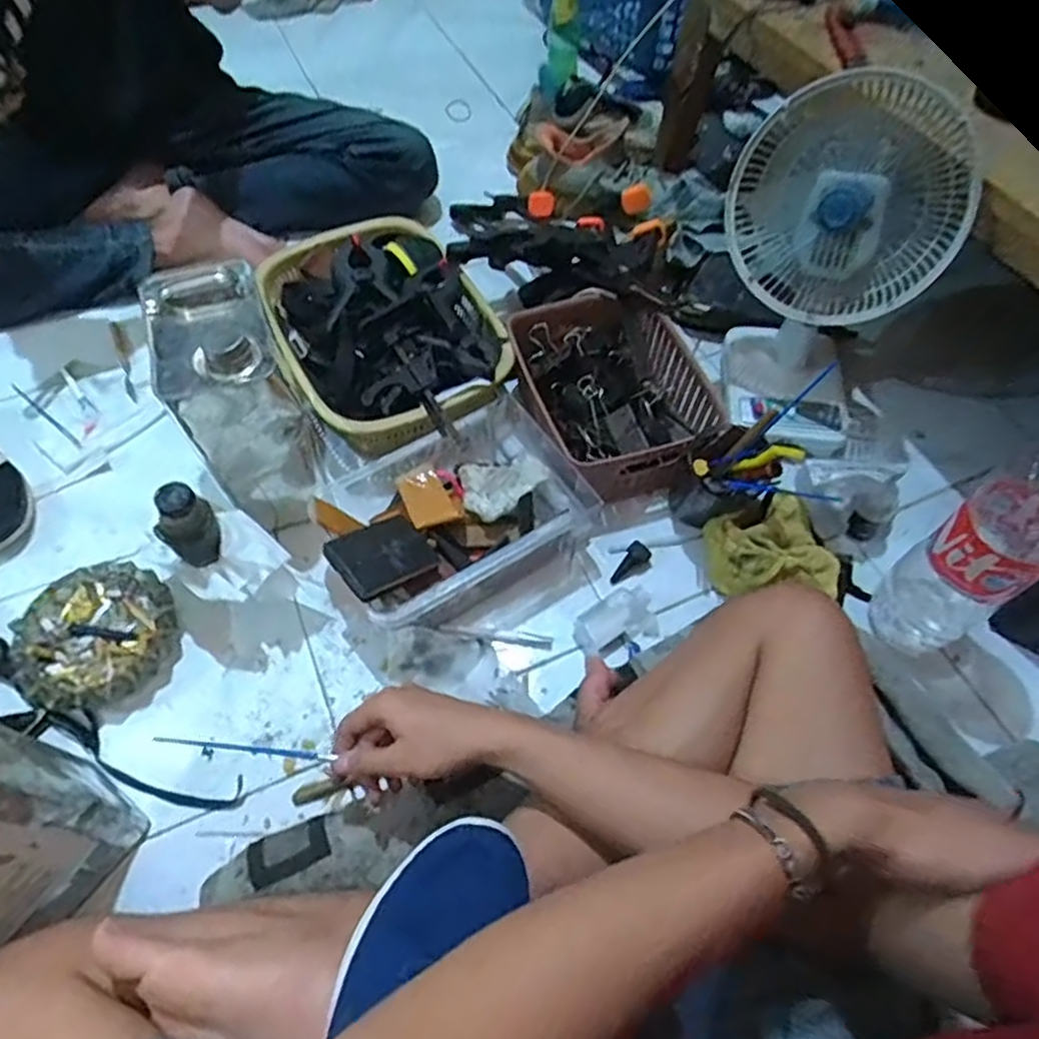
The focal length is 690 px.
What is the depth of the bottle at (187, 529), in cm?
62.1
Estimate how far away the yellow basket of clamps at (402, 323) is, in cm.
85.9
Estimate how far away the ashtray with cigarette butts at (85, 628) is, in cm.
68.7
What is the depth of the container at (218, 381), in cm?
72.0
